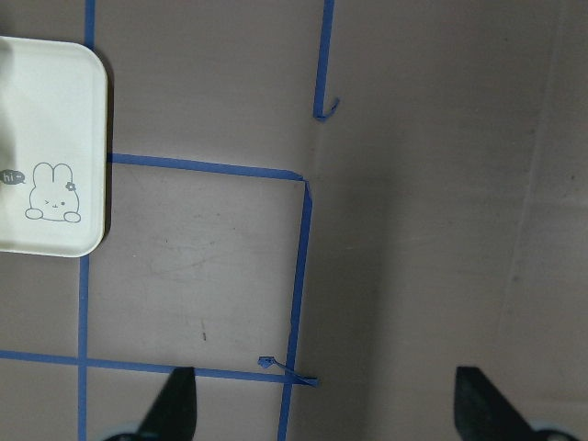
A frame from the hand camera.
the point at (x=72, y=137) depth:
44.9 centimetres.
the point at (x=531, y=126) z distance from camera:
45.6 centimetres.
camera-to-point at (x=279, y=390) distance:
50.6 centimetres.
